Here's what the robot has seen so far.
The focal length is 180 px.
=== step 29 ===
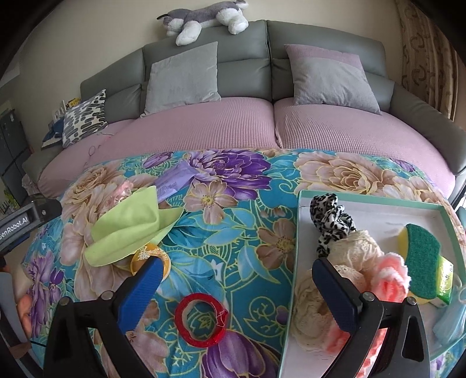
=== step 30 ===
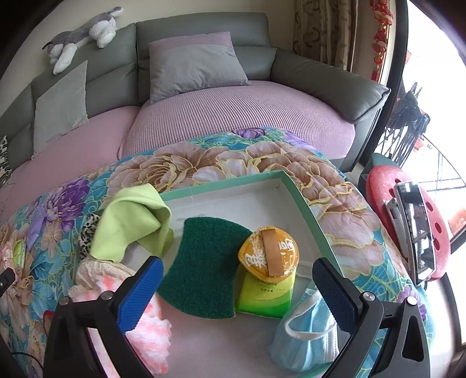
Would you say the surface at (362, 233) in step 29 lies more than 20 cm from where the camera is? no
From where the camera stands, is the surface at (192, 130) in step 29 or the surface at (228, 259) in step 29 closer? The surface at (228, 259) in step 29.
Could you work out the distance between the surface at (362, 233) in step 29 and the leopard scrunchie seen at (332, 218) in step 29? The distance is about 3.4 cm.
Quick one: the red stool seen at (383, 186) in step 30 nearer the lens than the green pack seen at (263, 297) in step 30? no
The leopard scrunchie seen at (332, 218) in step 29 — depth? About 15.8 cm.
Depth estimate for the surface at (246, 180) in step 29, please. Close to 28.9 cm.
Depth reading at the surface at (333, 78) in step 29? That's 51.1 cm.
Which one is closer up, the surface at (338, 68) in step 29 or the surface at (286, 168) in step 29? The surface at (286, 168) in step 29.
